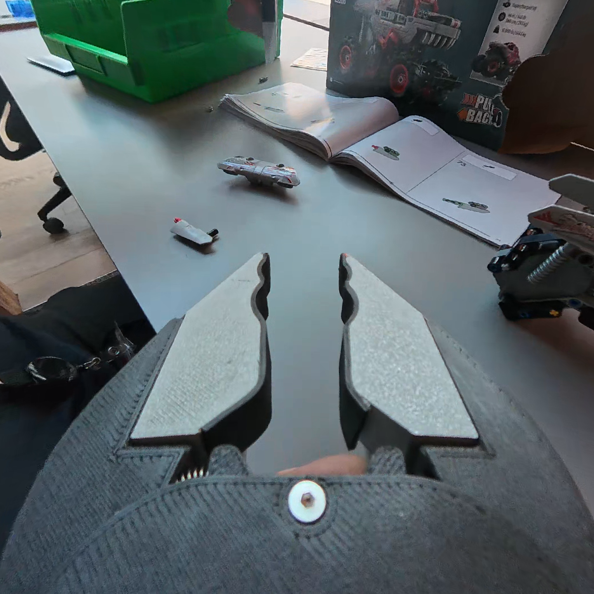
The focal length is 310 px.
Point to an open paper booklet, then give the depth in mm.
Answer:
(397, 151), 309 mm

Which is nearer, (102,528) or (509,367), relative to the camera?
(102,528)

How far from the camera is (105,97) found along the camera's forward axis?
0.43m

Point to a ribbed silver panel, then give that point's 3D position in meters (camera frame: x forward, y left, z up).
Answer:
[257, 171], at (0.283, 0.035, 0.115)

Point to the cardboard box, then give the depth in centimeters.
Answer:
[437,30], 30.3 centimeters

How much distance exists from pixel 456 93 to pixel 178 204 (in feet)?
1.03

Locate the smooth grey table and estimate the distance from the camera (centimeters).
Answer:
[296, 236], 25.2 centimeters

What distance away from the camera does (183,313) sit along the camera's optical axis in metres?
0.21

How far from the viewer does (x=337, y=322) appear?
0.20 m

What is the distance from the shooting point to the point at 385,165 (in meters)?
0.30

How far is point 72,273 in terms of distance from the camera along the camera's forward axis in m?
1.27

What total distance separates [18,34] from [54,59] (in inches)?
8.85

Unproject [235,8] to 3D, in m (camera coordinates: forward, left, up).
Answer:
(0.360, 0.073, 0.342)

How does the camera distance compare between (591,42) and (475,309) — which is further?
(591,42)

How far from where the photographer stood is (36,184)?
5.393 feet

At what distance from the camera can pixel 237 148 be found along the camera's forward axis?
339 millimetres

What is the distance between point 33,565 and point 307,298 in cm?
17.6

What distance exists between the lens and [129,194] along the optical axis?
0.29 metres

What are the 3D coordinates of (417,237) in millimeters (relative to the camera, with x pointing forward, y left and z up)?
(250, -99, 49)

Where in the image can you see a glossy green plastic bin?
[159, 30]

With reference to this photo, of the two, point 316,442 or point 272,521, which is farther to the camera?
point 316,442

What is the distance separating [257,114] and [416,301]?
0.31m
